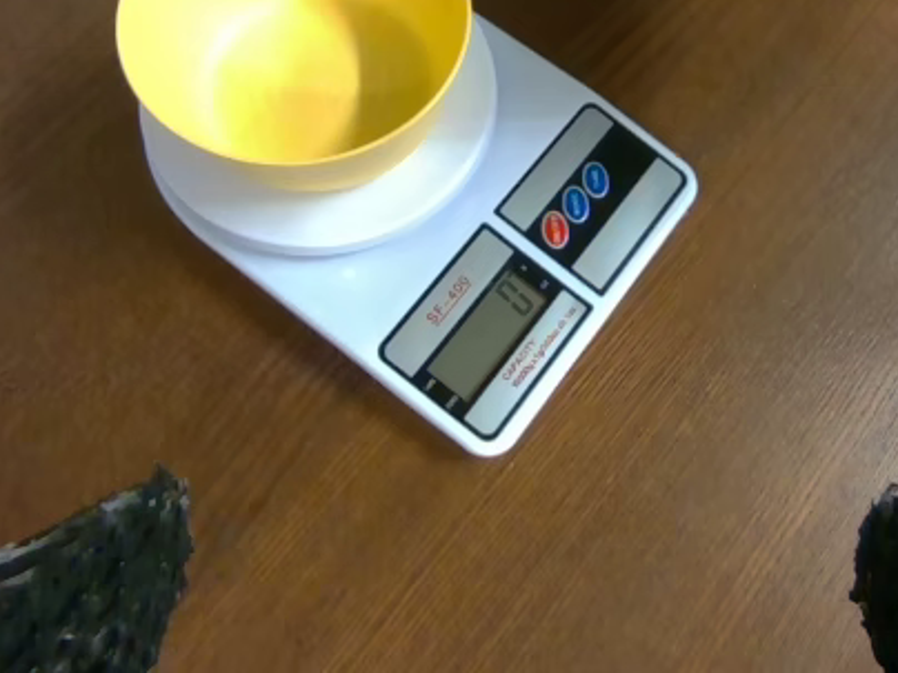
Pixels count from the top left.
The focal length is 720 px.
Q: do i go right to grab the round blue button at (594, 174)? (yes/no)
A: Yes
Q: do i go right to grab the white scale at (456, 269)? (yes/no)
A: No
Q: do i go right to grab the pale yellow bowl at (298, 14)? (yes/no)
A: No
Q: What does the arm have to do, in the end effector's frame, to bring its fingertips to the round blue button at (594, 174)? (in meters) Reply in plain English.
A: Using the gripper's own axes, the move from the fingertips to the round blue button at (594, 174) is 0.026 m right, 0.024 m down and 0.223 m forward.
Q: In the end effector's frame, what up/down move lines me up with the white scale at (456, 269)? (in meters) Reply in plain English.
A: For the arm to point straight at the white scale at (456, 269), its up/down shift in the end effector's frame is 0.052 m down.
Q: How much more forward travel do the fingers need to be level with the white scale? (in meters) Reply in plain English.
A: The remaining forward travel before the fingers are even with the white scale is 0.187 m.
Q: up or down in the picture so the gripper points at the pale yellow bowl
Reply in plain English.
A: To line up on the pale yellow bowl, the camera view shows the gripper should go up.
